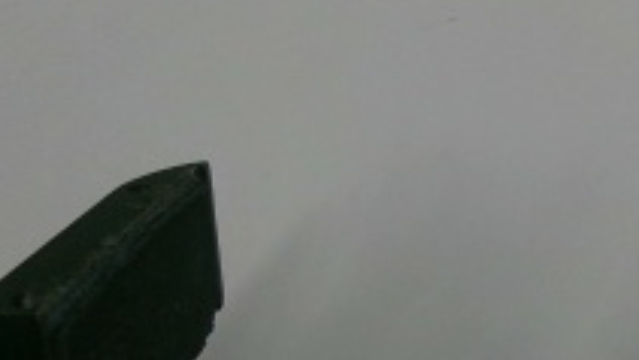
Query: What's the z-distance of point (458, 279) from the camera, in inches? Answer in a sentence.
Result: The estimated depth of point (458, 279) from the camera is 6.5in.
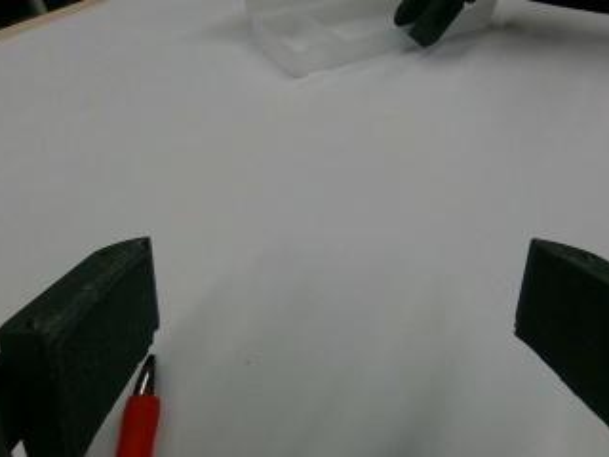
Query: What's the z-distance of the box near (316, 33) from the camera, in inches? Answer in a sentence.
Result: The estimated depth of the box near (316, 33) from the camera is 14.3in.
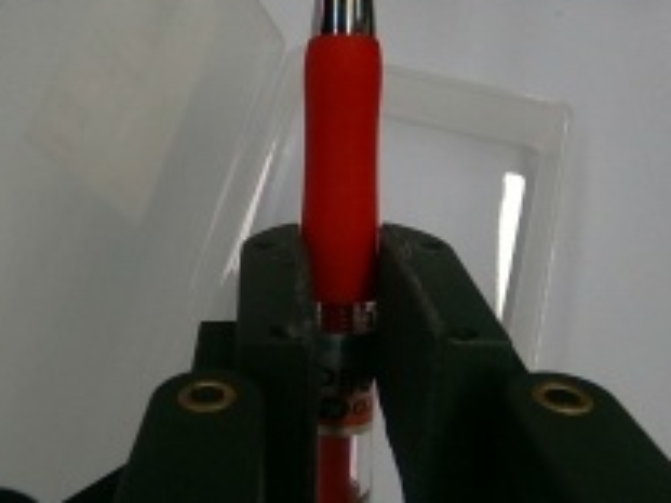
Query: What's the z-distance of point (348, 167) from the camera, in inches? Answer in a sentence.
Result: The estimated depth of point (348, 167) from the camera is 3.8in.
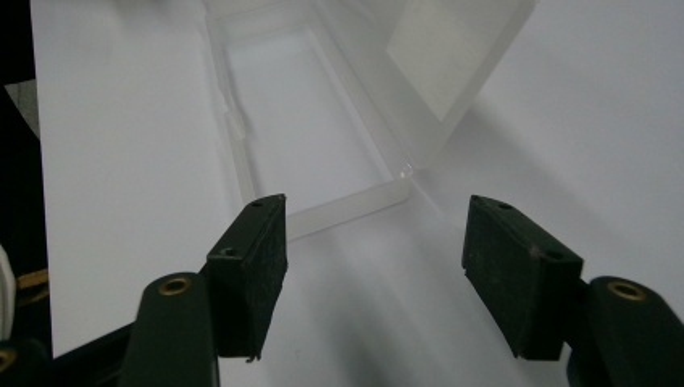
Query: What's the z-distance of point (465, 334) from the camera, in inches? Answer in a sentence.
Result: The estimated depth of point (465, 334) from the camera is 5.0in.
